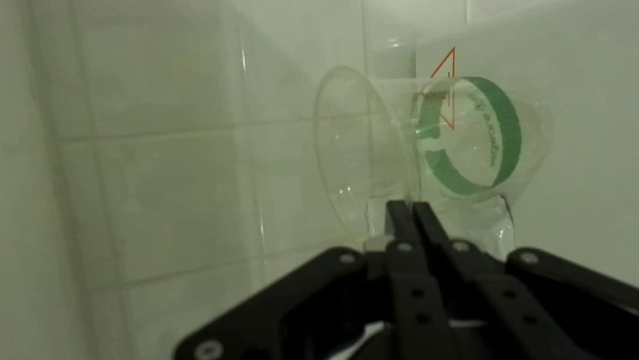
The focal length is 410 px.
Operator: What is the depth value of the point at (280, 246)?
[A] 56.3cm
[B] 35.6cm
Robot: [B]
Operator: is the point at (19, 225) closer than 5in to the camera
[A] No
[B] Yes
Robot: [A]
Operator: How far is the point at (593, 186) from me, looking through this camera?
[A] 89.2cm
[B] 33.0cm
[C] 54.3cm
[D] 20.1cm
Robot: [D]
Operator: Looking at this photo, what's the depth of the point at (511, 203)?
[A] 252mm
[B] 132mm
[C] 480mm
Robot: [A]
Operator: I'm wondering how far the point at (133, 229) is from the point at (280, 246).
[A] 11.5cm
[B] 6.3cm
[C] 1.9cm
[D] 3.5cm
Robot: [A]
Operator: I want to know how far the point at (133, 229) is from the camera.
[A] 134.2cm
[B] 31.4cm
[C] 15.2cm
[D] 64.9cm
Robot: [B]
